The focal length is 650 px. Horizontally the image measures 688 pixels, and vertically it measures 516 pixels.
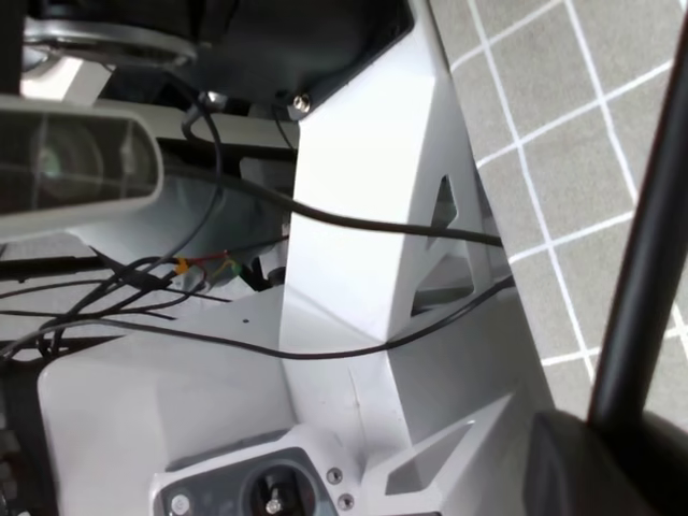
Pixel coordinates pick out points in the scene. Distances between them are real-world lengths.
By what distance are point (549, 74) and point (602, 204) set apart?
6.8 centimetres

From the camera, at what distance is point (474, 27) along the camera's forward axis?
1.104 ft

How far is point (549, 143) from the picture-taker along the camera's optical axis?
11.90 inches

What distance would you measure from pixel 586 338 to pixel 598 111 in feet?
0.324

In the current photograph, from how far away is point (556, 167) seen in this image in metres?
0.299

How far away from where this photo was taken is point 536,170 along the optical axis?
306 mm

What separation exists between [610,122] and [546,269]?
68 millimetres

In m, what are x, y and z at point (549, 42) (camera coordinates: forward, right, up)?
(0.305, 0.100, 0.109)

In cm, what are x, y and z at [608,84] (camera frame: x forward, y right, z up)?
(28.4, 11.9, 8.3)

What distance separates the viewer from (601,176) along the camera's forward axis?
11.18 inches

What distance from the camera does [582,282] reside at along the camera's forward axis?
287mm

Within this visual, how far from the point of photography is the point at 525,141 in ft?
1.022

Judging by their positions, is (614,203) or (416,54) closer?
(614,203)

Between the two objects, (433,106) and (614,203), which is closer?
(614,203)

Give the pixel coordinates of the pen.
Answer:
[645,280]

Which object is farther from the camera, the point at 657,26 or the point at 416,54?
the point at 416,54

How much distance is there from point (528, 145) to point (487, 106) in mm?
33

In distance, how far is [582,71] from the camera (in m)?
0.293
